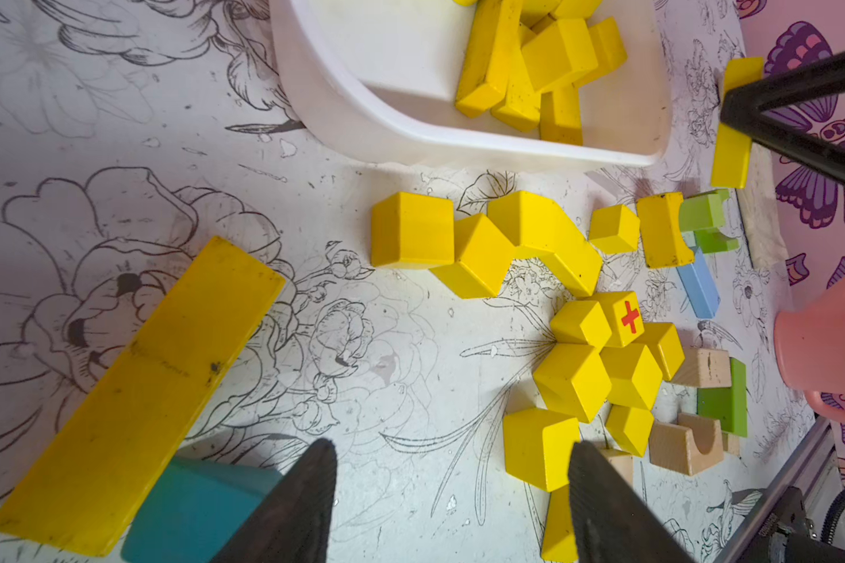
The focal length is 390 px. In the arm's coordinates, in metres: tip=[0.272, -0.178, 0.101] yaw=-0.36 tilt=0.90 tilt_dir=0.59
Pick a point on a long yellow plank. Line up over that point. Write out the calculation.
Long yellow plank: pixel (74, 502)
Going straight down, the gripper lands at: (329, 408)
Error right in the image ~ -0.077 m
Error up in the image ~ -0.015 m
Image right, in the arm's axes = (cos(yaw), sin(yaw)) = (cos(-0.36), sin(-0.36)) = (0.936, -0.352)
Image up, in the arm's axes = (-sin(yaw), cos(yaw)) = (0.352, 0.936)
Move = error right * image right + error up * image up = -0.077 * (0.936, -0.352) + (-0.015) * (0.352, 0.936) = (-0.077, 0.013) m
New position = tip + move = (0.272, -0.178) + (-0.077, 0.013) = (0.195, -0.165) m
Distance to move = sqrt((-0.077)**2 + 0.013**2) = 0.078 m
Already lined up (within 0.02 m)? 0.078 >= 0.02, so no
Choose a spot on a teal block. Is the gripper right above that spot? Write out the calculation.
Teal block: pixel (204, 497)
Going straight down, the gripper lands at: (329, 408)
Error right in the image ~ -0.045 m
Error up in the image ~ -0.020 m
Image right, in the arm's axes = (cos(yaw), sin(yaw)) = (cos(-0.36), sin(-0.36)) = (0.936, -0.352)
Image up, in the arm's axes = (-sin(yaw), cos(yaw)) = (0.352, 0.936)
Move = error right * image right + error up * image up = -0.045 * (0.936, -0.352) + (-0.020) * (0.352, 0.936) = (-0.049, -0.003) m
New position = tip + move = (0.272, -0.178) + (-0.049, -0.003) = (0.223, -0.181) m
Distance to move = sqrt((-0.049)**2 + (-0.003)**2) = 0.049 m
Lined up (within 0.02 m)? 0.049 >= 0.02, so no
